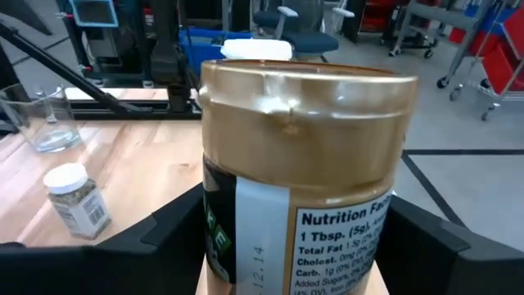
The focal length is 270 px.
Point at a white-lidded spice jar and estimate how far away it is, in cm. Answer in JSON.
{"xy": [75, 197], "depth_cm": 34.2}
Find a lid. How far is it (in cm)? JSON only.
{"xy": [66, 177], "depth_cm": 33.5}
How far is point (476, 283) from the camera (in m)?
0.054
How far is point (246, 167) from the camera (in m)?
0.062
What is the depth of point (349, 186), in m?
0.062
